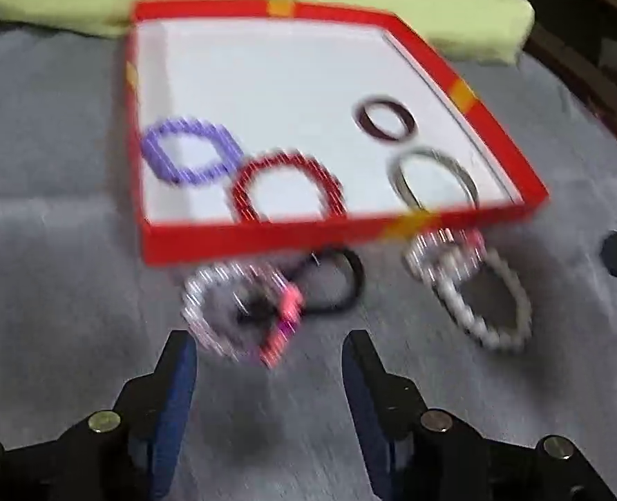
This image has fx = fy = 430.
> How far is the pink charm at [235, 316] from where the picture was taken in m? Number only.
0.186
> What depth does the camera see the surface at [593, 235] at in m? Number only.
0.308
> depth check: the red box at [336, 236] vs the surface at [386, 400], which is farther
red box at [336, 236]
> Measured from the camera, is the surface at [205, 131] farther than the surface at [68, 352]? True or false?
true
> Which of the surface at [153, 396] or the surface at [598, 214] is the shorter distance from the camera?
surface at [153, 396]
